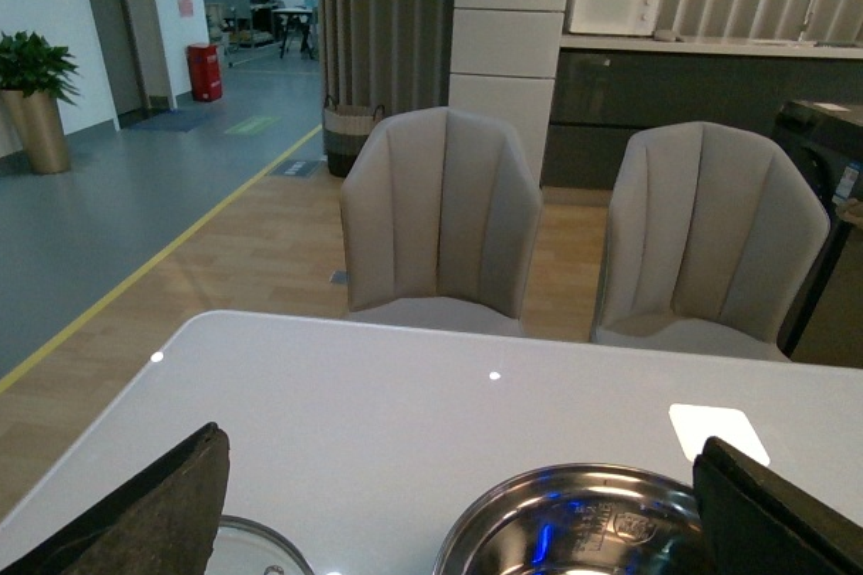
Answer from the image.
[request] How far to the left or right of where the gripper is pointing is the pot @ column 574, row 561, in centimetres? Roughly is fine. Positive means right.
[reply] +11
[request] What is the forward (approach-axis) distance from the jaw tips to the pot @ column 574, row 561, in centimetres? Roughly is fine.
[reply] 19
[request] Gripper-frame vertical error to the pot @ column 574, row 561, in centimetres? Roughly is fine. Positive means up.
[reply] -27
